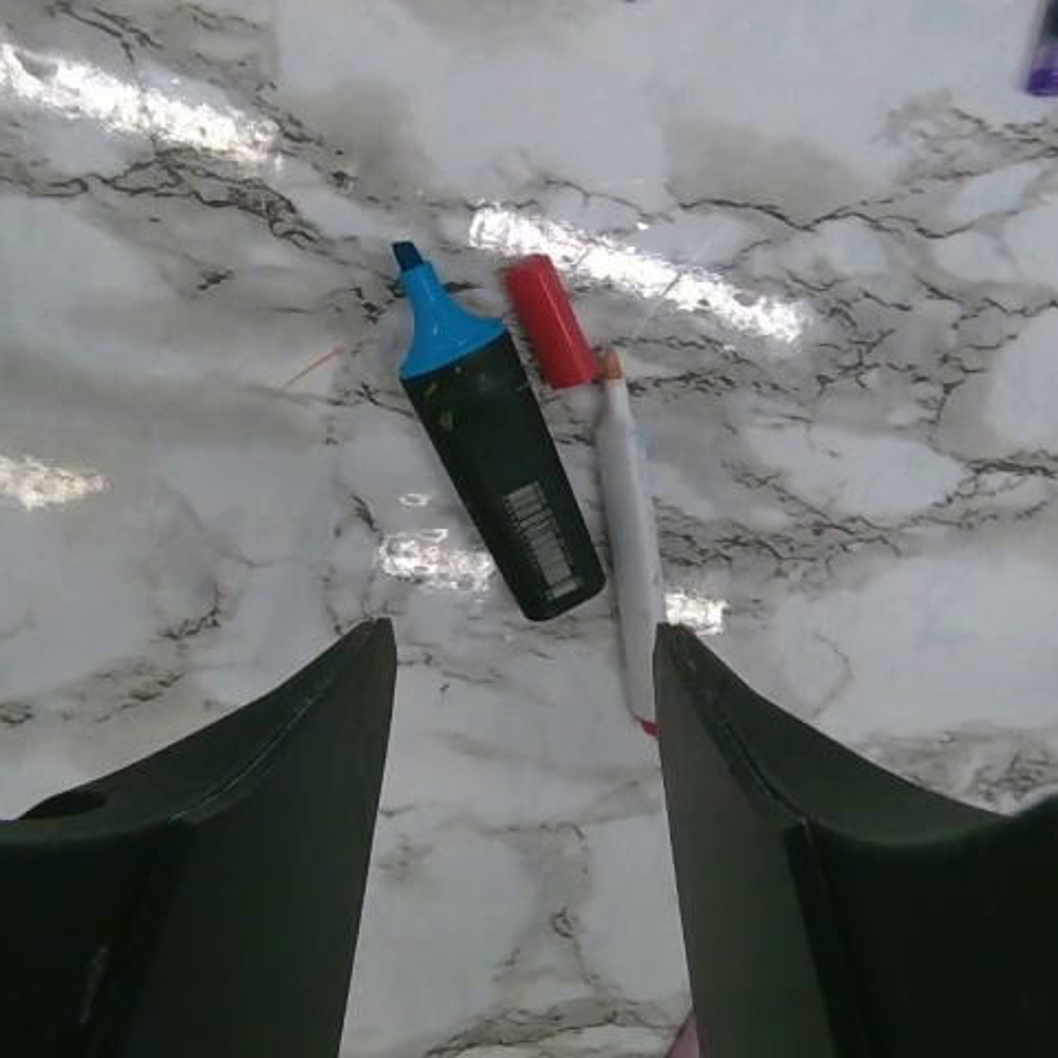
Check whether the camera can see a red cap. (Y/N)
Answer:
Y.
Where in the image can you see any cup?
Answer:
Not visible.
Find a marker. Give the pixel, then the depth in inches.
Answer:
(x=501, y=472), 8.1 inches
